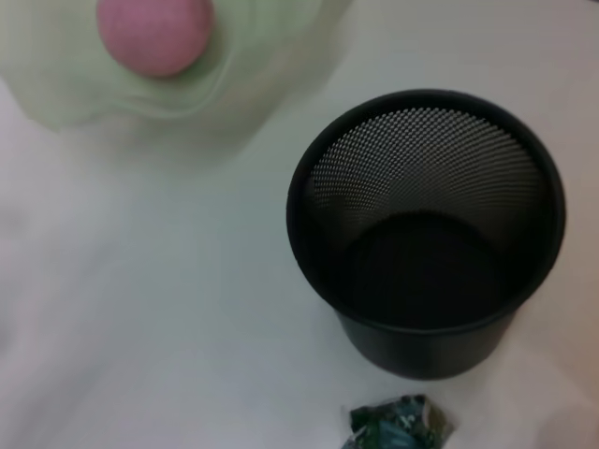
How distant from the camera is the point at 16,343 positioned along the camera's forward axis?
29.4 centimetres

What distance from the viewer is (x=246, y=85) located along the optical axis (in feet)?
1.082

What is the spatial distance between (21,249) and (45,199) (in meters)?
0.031

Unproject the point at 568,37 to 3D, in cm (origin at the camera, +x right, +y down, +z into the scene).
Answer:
(14.1, -10.1, 30.6)

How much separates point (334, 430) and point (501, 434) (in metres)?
0.069

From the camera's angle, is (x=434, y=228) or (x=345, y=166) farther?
(x=434, y=228)

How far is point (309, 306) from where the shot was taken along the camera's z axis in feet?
0.894

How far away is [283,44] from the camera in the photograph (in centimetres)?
33.3

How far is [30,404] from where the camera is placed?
279 mm

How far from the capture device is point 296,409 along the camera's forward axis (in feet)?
0.835

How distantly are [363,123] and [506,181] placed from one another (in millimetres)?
57

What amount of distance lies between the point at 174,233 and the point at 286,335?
84mm

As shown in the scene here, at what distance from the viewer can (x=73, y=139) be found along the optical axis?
1.116 feet

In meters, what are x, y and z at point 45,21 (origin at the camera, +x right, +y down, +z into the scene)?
(-0.158, -0.124, 0.347)

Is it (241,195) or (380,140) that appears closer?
(380,140)

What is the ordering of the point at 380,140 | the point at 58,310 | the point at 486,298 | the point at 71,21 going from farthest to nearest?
the point at 71,21, the point at 58,310, the point at 486,298, the point at 380,140

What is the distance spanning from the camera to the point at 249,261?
0.944 feet

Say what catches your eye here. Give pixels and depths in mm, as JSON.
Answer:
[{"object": "pen holder", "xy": [425, 235], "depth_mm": 271}, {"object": "peach", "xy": [153, 34], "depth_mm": 292}, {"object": "fruit plate", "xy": [66, 94], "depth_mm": 346}]
